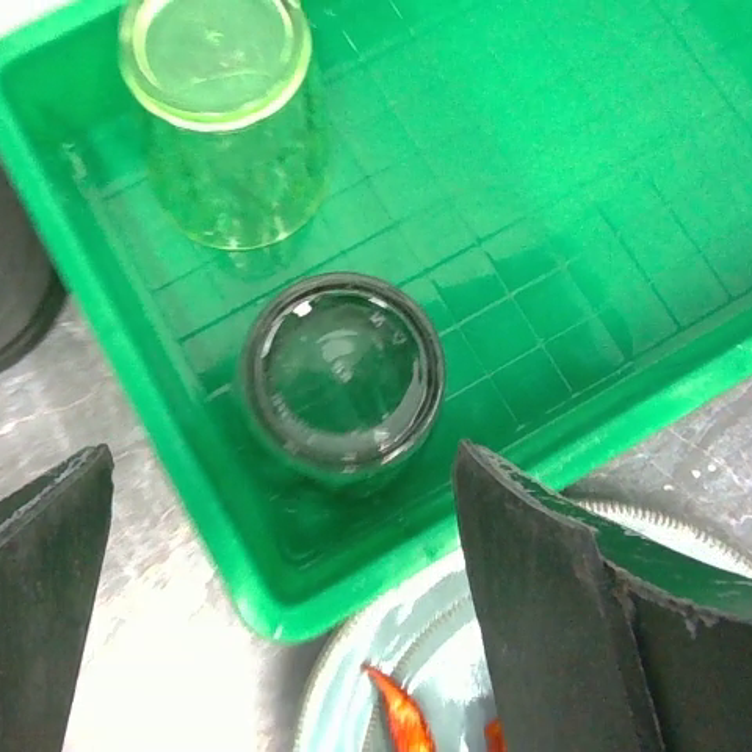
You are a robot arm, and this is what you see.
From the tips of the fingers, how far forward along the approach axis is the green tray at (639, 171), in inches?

7.2

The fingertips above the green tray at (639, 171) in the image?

no

